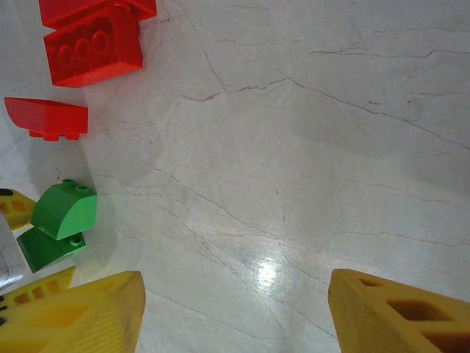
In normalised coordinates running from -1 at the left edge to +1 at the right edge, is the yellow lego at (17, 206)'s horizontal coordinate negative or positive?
Negative
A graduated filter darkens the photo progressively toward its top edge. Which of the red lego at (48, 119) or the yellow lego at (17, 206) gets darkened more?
The red lego
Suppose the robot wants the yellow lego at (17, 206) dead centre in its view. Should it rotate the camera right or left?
Left
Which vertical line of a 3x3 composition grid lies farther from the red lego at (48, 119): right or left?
Right
